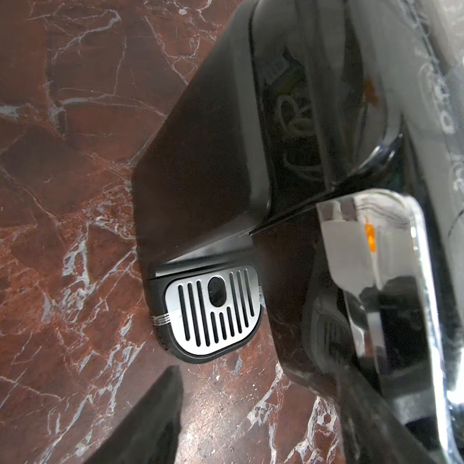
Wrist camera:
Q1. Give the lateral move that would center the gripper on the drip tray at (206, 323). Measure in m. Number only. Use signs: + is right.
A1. -0.051

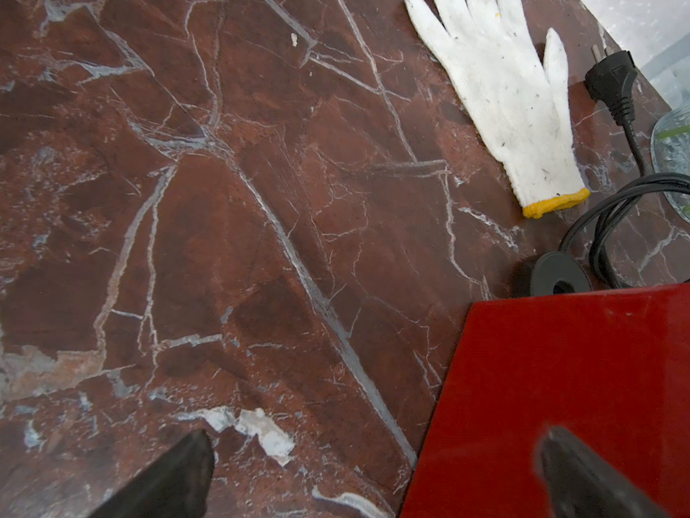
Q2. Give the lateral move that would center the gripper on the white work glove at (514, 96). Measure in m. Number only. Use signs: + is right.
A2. 0.110

